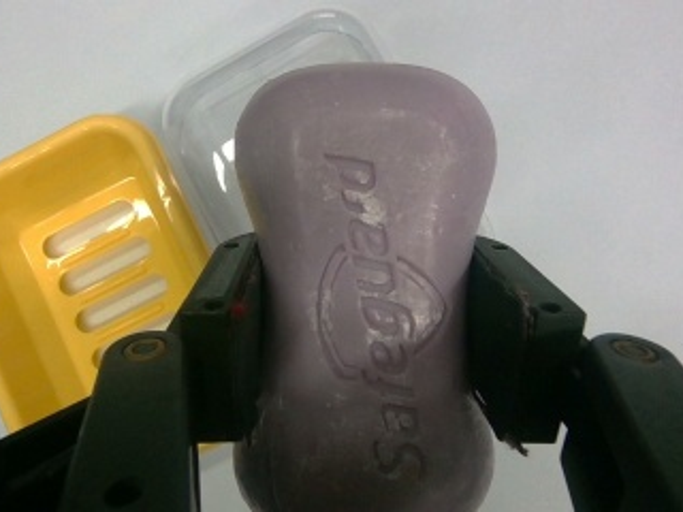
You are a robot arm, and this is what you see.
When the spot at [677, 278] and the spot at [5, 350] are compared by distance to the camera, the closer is the spot at [5, 350].
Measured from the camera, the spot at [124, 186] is 19 centimeters away.
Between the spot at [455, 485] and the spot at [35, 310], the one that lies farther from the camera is the spot at [35, 310].
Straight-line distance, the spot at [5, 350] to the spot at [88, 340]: 3 centimeters.
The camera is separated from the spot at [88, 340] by 19 centimeters.
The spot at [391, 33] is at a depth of 20 centimeters.
